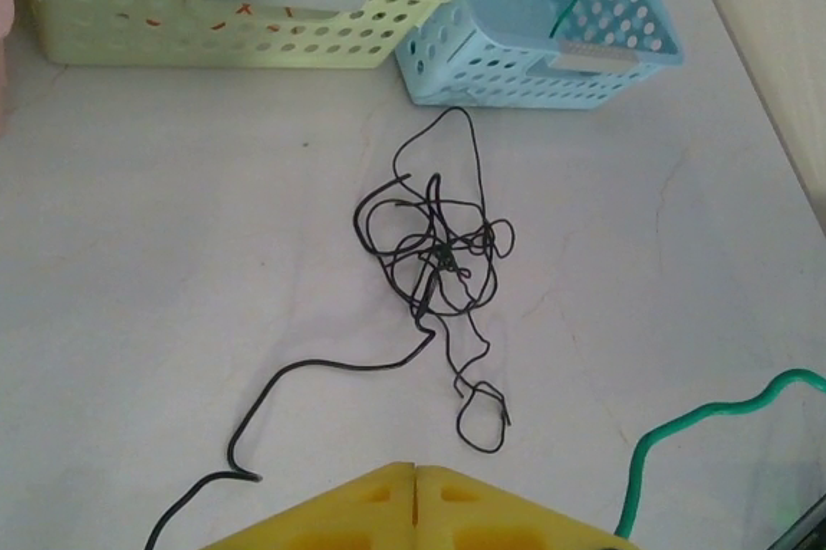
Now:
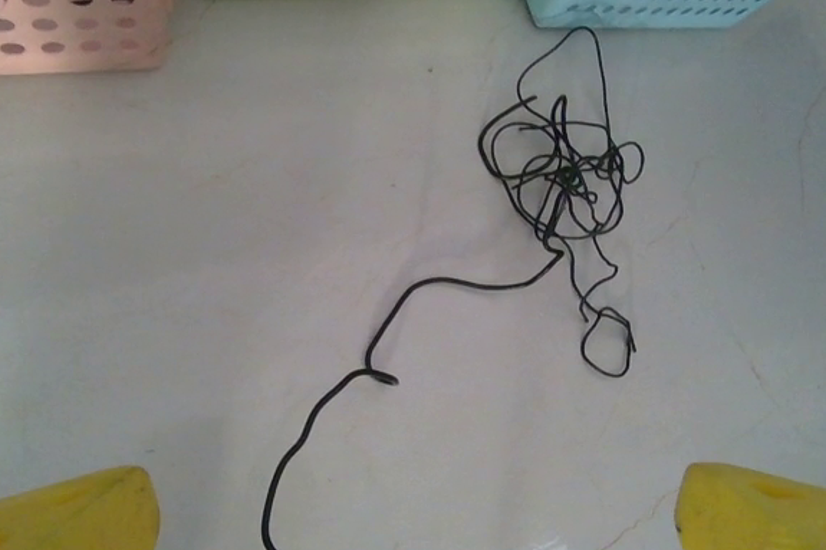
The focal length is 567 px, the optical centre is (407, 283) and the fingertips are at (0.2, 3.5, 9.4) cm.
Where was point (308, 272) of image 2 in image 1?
[165, 359]
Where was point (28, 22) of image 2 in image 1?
out of view
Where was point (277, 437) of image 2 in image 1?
out of view
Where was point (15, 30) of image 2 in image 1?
out of view
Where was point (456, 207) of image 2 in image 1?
[329, 285]
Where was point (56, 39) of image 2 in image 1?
out of view
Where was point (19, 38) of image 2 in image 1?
out of view
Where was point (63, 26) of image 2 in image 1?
out of view
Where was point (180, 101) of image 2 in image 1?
[21, 174]
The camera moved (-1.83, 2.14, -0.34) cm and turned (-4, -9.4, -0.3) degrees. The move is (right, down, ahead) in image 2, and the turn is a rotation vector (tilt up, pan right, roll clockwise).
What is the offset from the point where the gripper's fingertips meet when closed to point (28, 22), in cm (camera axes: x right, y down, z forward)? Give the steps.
Match in image 1: out of view, so can't triangulate
Depth by eye ≈ 21.1 cm
Right of the camera ≈ -14.3 cm
Down from the camera ≈ -9.9 cm
Offset = (right, down, depth) − fingertips = (-14.3, -9.9, 21.1) − (0.2, 3.5, 9.4) = (-14.5, -13.4, 11.7) cm
Between the fingers? no
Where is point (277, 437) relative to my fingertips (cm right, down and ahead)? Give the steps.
Match in image 1: out of view, so can't triangulate
Depth by eye ≈ 24.9 cm
Right of the camera = (x − centre x) × depth ÷ focal length = (277 − 407) × 24.9 ÷ 567 = -5.7 cm
Down from the camera = (y − centre y) × depth ÷ focal length = (437 − 283) × 24.9 ÷ 567 = 6.8 cm
Offset = (right, down, depth) − fingertips = (-5.7, 6.8, 24.9) − (0.2, 3.5, 9.4) = (-5.9, 3.3, 15.5) cm
Between the fingers? no
